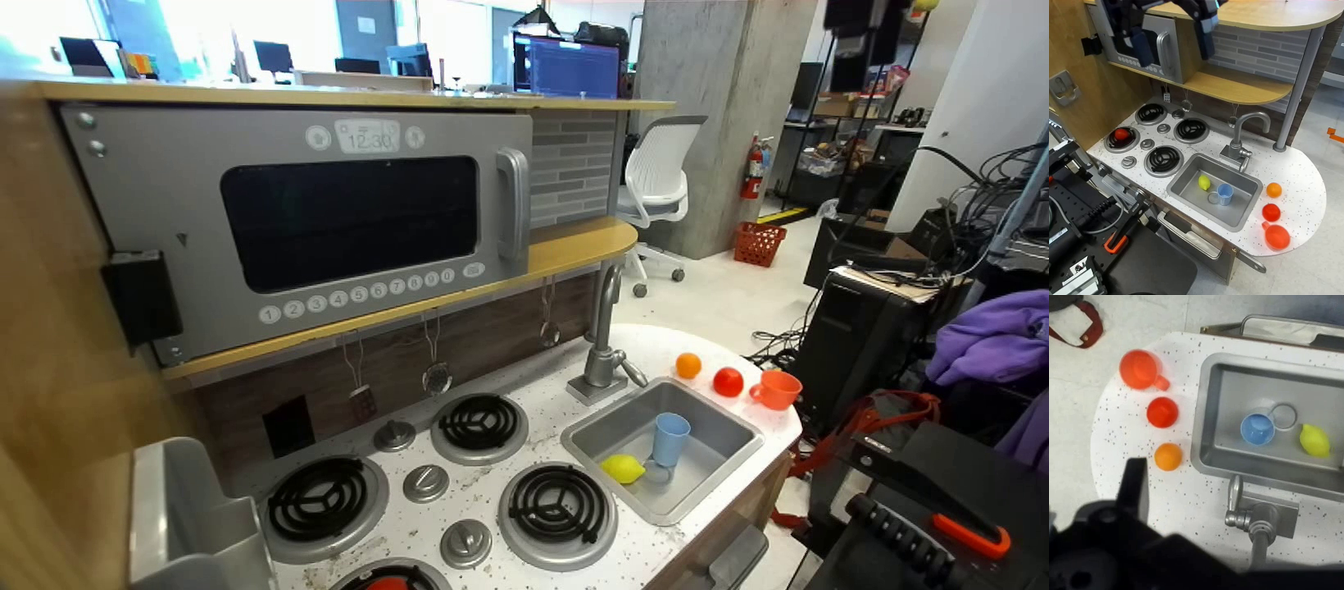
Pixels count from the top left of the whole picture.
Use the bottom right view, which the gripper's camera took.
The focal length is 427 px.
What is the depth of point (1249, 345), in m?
0.595
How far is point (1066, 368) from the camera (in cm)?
131.2
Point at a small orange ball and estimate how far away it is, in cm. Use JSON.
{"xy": [1168, 457], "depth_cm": 62.3}
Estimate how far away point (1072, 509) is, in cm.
145.1
